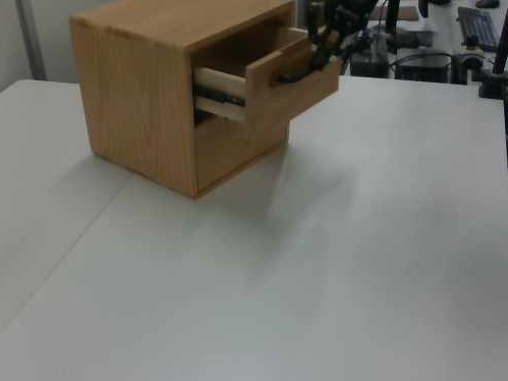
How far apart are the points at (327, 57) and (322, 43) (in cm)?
2.8
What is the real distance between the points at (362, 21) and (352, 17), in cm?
1.9
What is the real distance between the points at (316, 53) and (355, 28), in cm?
8.2
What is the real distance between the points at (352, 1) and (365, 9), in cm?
2.8
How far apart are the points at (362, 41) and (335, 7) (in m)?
0.076
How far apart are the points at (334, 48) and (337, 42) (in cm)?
1.4
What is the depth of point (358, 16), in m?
1.073
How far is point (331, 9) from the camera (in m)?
1.082
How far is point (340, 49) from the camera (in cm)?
111.9
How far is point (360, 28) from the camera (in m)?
1.083
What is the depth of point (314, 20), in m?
1.102
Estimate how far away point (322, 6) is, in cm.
109.1
